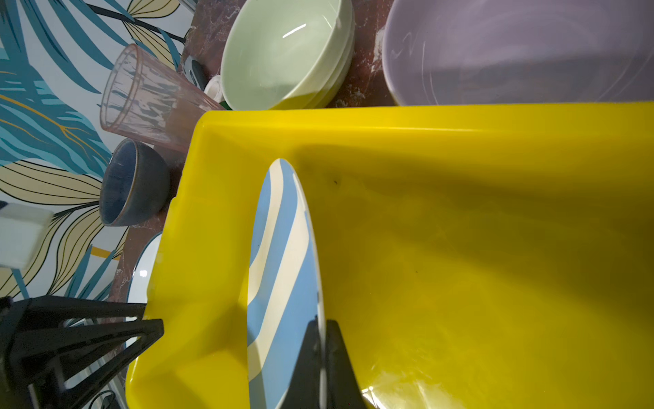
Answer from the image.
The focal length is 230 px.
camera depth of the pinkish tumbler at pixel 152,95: 22 cm.
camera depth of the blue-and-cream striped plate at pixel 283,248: 13 cm.
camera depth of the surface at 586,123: 8 cm.
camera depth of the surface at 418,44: 17 cm.
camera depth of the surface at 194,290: 23 cm.
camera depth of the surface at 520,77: 17 cm.
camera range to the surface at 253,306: 18 cm.
